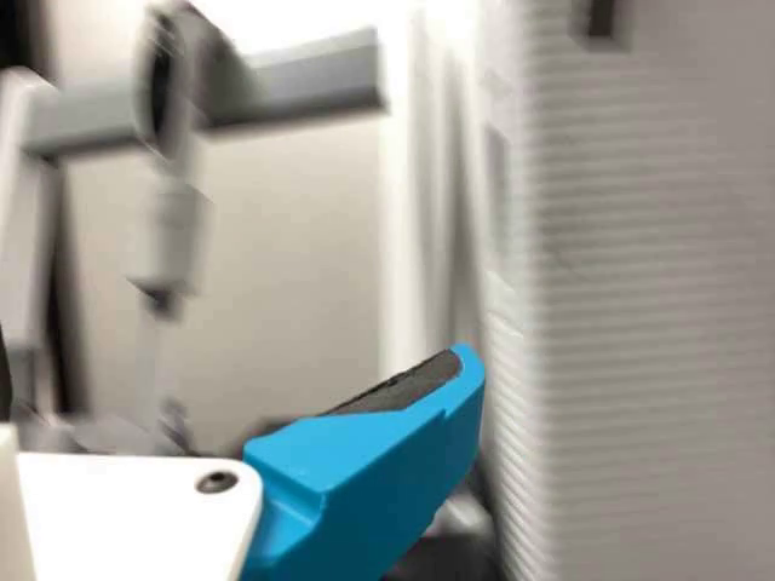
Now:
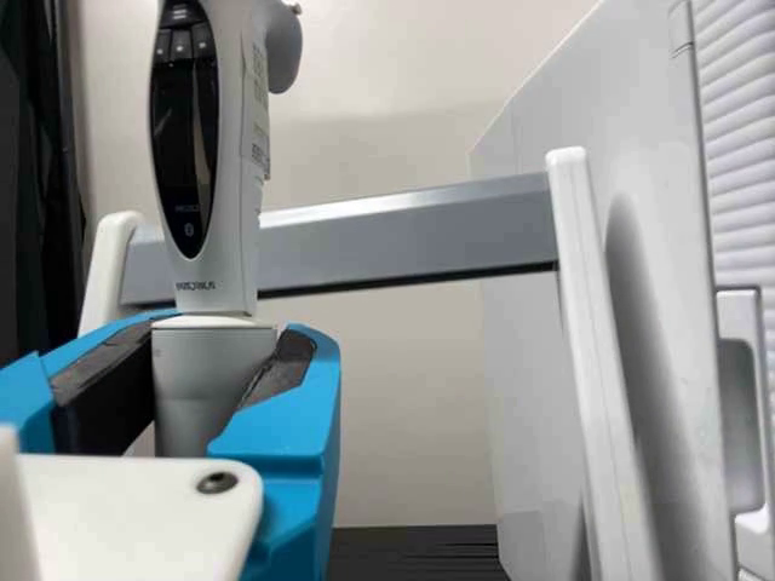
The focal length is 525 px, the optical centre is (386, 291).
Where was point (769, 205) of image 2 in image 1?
out of view
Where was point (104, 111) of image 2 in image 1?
[66, 31]
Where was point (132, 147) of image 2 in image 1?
[94, 66]
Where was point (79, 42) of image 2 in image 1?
out of view
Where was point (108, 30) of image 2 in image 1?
out of view
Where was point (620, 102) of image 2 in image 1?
out of view
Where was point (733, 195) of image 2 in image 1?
out of view
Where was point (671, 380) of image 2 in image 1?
[468, 183]
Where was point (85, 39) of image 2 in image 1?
out of view
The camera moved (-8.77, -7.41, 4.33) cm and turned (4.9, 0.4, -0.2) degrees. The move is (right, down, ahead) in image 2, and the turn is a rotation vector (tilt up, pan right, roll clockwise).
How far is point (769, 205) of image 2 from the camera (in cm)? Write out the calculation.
Match in image 1: out of view, so can't triangulate
Depth by eye ≈ 19.0 cm
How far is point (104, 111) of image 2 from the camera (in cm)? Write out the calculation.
Match in image 1: (66, 31)
Lens distortion: small
Corrected for the turn = (66, 31) rotated by (-4.9, -0.4, 0.2) degrees = (74, 83)
Disparity in x = 74 − 104 = -30 px
Pixels from centre = 74 − 386 = -312 px
Depth = (focal length × move right − pixels from centre × move ahead) / disparity = (525 × (-8.77) − (-312) × 4.33) / (-30) = (-4604.25 − (-1350.96)) / (-30) = -3253.29 / (-30) = 108.4 cm
